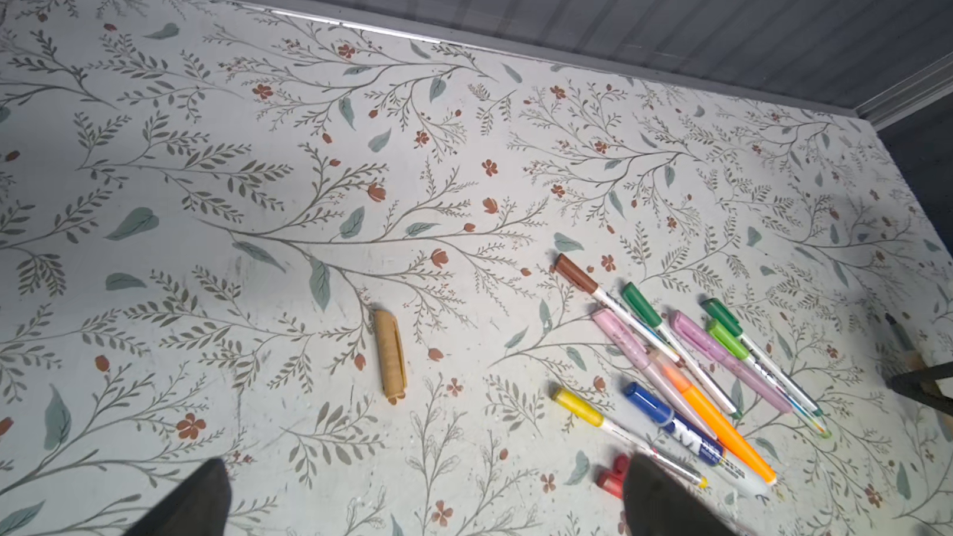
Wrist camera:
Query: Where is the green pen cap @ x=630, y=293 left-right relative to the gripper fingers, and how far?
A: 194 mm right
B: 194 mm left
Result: A: 194 mm right
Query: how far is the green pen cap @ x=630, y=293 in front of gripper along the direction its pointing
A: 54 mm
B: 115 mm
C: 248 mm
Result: C: 248 mm
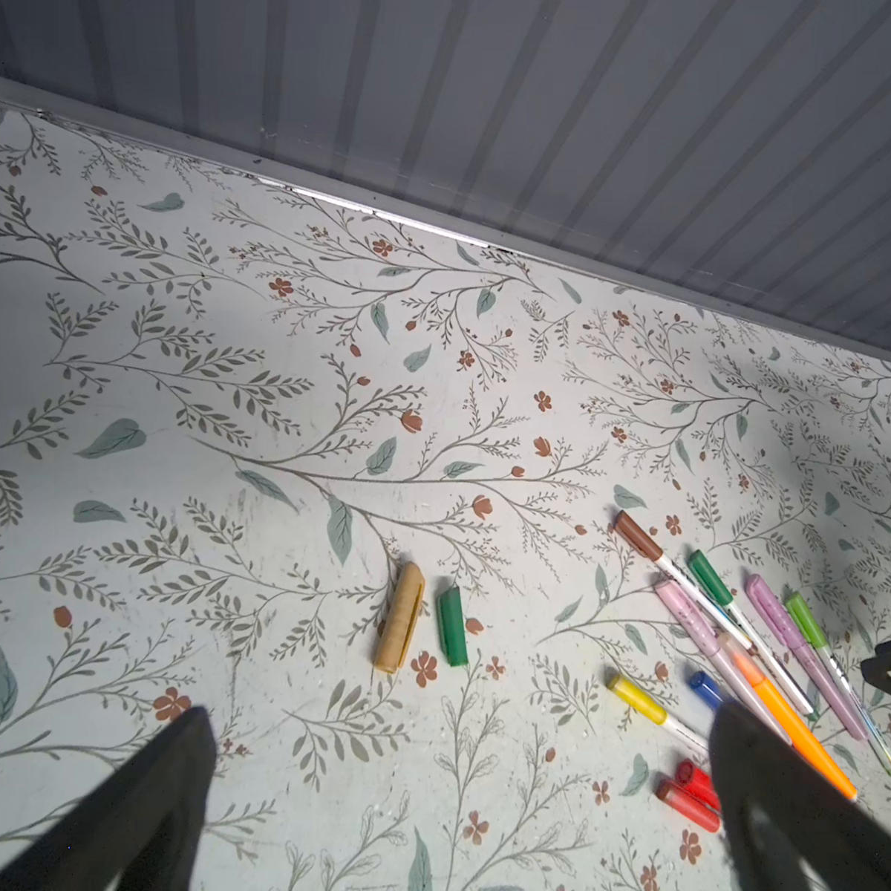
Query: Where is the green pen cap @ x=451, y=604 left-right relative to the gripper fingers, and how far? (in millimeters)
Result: 2 mm left
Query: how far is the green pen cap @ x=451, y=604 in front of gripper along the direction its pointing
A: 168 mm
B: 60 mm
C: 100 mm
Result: A: 168 mm
